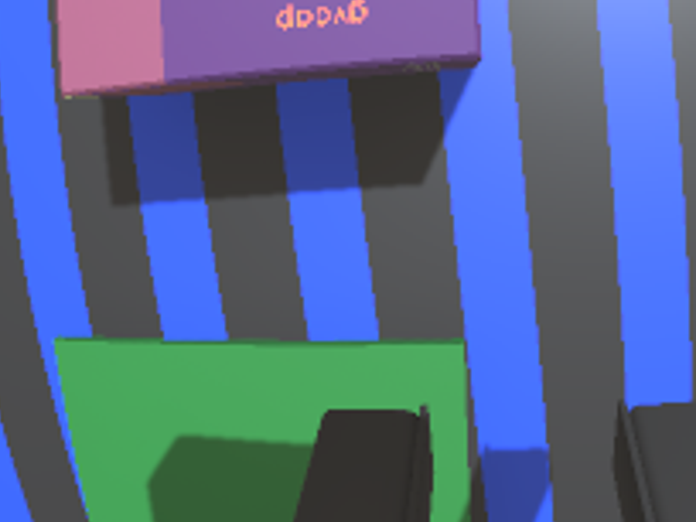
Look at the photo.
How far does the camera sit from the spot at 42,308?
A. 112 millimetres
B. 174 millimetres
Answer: B. 174 millimetres
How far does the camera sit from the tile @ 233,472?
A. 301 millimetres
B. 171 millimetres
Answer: B. 171 millimetres
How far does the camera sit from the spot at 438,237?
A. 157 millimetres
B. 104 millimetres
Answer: A. 157 millimetres
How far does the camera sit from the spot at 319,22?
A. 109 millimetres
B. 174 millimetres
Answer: A. 109 millimetres
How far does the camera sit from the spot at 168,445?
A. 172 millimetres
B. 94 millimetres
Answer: A. 172 millimetres
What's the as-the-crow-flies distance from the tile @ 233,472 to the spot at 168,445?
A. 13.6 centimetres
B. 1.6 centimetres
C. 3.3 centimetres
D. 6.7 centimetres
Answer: B. 1.6 centimetres
